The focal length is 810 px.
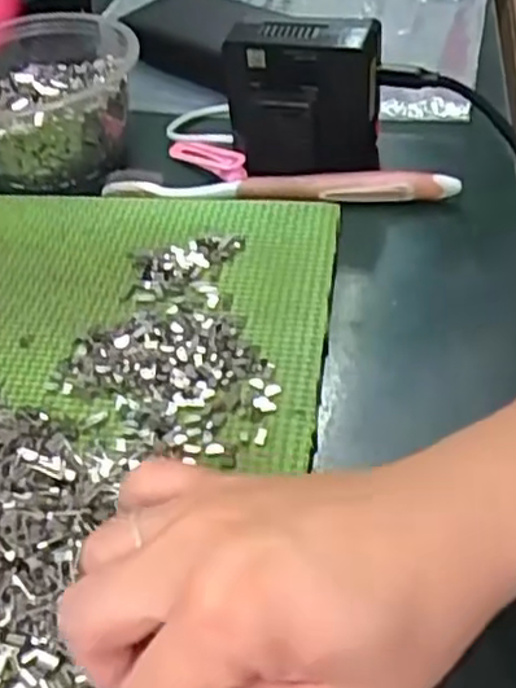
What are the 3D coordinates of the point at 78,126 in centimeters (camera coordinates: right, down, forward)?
(-9.4, -11.4, 43.3)

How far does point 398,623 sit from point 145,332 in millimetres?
194

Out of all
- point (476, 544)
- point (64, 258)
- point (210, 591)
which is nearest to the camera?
point (210, 591)

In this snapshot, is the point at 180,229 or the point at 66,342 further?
the point at 180,229

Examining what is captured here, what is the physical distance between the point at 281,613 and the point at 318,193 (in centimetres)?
28.0

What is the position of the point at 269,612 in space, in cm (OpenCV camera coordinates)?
(0.3, 6.3, 18.7)

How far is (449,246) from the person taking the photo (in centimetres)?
40.7

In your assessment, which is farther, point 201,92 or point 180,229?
point 201,92

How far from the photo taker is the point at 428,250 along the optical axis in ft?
1.332

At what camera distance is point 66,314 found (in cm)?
37.7

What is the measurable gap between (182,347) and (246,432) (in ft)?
0.169

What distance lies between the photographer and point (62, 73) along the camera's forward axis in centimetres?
49.7

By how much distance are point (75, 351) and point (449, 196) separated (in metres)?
0.207

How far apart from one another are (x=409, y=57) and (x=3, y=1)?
278 millimetres

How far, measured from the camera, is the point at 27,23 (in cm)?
48.7

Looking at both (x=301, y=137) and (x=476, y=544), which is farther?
(x=301, y=137)

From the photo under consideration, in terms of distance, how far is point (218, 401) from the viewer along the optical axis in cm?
32.5

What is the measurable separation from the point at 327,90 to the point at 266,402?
0.186m

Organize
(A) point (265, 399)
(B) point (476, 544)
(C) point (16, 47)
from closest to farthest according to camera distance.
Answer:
(B) point (476, 544) → (A) point (265, 399) → (C) point (16, 47)

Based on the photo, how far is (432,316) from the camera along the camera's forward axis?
36.6 cm

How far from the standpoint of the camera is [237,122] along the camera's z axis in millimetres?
451

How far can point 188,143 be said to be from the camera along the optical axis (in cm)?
47.6

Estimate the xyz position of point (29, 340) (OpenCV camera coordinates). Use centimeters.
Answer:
(-10.3, -0.2, 36.6)
